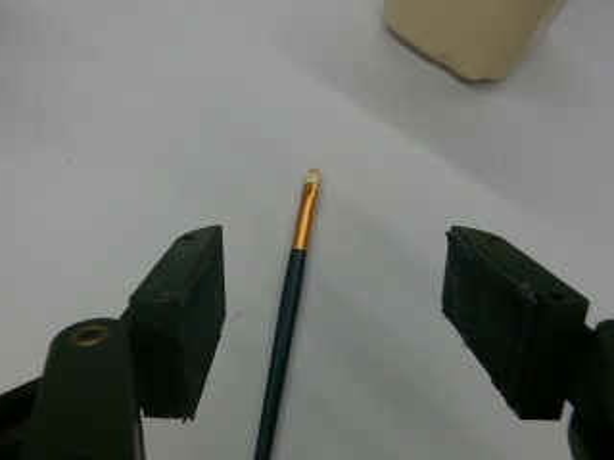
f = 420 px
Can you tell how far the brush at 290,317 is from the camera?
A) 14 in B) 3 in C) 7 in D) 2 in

C

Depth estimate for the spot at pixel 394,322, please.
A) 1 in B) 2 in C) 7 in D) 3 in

C

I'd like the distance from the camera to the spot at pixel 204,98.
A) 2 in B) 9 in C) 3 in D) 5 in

B

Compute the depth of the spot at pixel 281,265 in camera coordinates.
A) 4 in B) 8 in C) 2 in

B

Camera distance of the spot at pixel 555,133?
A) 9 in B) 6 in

A

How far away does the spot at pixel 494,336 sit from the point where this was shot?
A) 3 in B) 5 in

A

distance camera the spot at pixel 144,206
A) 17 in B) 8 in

B

